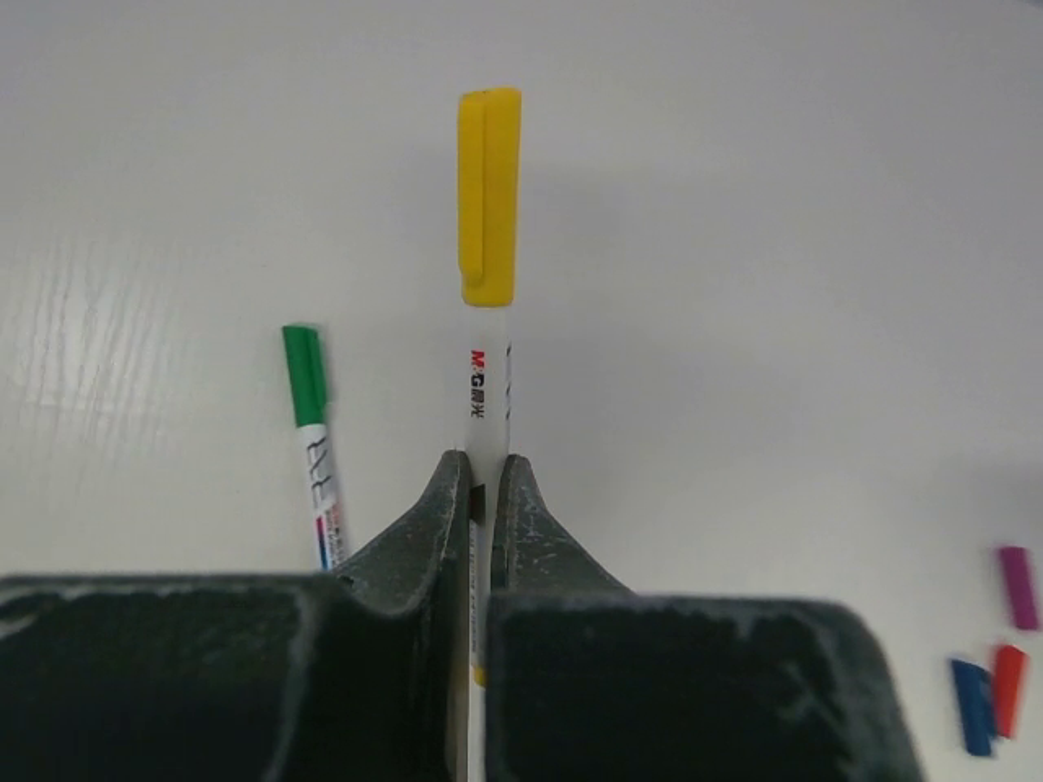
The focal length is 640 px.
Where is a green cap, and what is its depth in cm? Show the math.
Location: (299, 338)
Edges: (299, 327), (313, 422)
Size in pixels = √((313 - 299)² + (422 - 327)²) = 96 px
Physical size ≈ 3.8 cm
Distance = focal length × physical size / size in pixels = 640 × 3.8 / 96 = 25.3 cm
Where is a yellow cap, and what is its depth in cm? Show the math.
Location: (491, 114)
Edges: (481, 305), (490, 90)
Size in pixels = √((490 - 481)² + (305 - 90)²) = 215 px
Physical size ≈ 4.0 cm
Distance = focal length × physical size / size in pixels = 640 × 4.0 / 215 = 11.9 cm
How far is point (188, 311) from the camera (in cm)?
24.7
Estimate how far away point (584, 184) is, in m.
0.313
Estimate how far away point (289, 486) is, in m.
0.242
